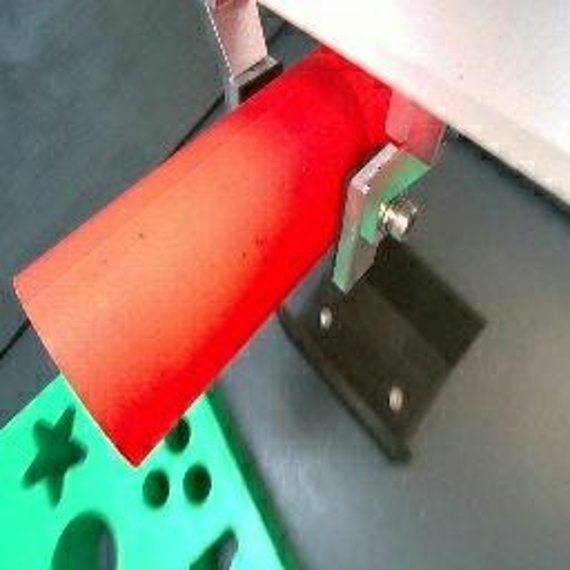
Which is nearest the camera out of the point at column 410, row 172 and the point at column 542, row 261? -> The point at column 410, row 172
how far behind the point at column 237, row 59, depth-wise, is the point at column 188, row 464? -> Approximately 11.8 cm
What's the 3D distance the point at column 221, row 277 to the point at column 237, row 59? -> Approximately 7.5 cm
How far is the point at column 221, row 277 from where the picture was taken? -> Approximately 9.9 cm
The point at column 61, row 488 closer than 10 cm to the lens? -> Nope
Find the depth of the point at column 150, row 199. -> Approximately 10.0 cm
